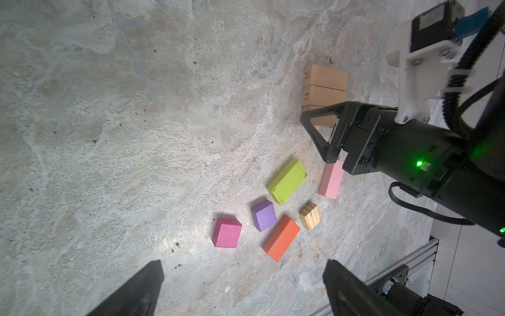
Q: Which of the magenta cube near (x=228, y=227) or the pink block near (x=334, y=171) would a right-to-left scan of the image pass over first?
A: the pink block
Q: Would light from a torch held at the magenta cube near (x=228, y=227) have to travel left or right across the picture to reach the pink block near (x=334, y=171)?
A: right
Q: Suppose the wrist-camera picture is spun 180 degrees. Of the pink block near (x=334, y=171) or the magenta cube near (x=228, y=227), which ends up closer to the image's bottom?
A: the pink block
